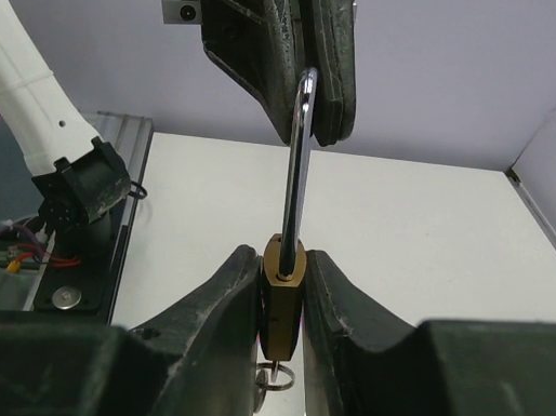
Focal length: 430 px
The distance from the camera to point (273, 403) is 453 mm.
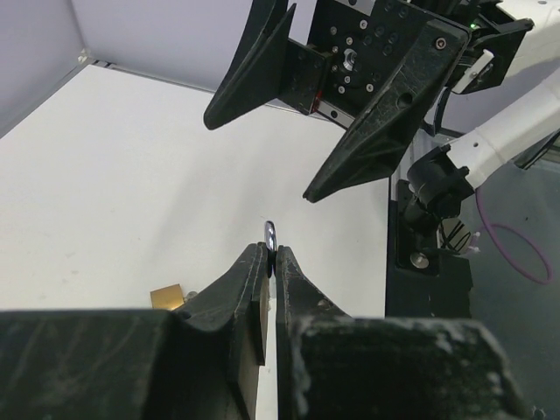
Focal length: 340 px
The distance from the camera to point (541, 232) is 640 mm.
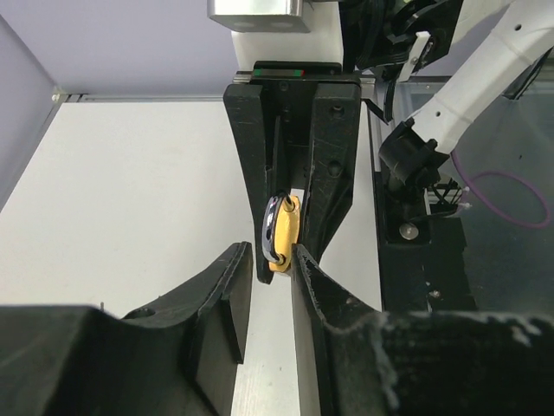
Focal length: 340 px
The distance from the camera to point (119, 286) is 547 mm.
